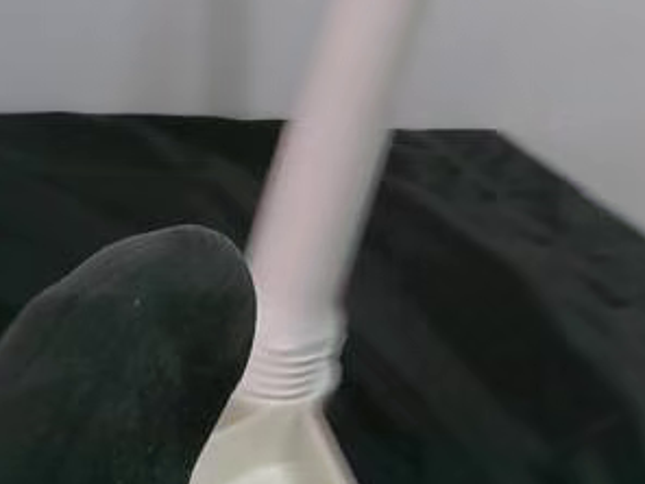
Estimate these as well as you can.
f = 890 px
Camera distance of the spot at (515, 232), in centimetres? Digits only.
56.3
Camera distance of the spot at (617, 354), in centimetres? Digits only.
46.5
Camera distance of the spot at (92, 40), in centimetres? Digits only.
47.8
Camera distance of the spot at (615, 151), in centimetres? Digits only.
75.3
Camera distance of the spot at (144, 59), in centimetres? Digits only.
49.9
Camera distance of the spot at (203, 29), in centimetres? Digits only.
50.7
